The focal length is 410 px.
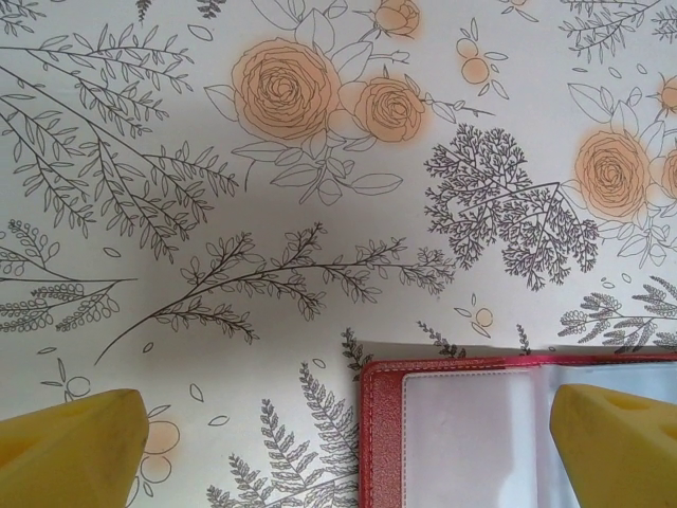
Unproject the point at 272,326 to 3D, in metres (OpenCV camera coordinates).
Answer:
(-0.025, 0.025, 0.146)

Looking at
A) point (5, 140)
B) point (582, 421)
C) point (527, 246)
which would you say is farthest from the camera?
point (527, 246)

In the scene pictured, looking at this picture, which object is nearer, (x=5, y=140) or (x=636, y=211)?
(x=5, y=140)

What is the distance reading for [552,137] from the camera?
0.178 meters

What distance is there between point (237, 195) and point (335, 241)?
0.039m

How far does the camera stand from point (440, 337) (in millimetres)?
159

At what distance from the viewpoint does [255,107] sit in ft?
0.495

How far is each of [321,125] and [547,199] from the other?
0.330ft

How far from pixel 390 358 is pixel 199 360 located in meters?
0.069

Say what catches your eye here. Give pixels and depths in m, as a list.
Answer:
- floral table cover [266,355]: 0.145 m
- card holder [383,436]: 0.149 m

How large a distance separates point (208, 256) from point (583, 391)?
0.117 meters

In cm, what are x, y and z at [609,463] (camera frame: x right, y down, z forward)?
(4.6, 3.6, 7.0)

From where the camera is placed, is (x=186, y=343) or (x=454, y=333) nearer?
(x=186, y=343)

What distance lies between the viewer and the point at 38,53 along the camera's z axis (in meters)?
0.137

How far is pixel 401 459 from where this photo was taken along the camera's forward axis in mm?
151

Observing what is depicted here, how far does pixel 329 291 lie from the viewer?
152mm

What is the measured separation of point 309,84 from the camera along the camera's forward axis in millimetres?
156

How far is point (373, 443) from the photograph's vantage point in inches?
5.83
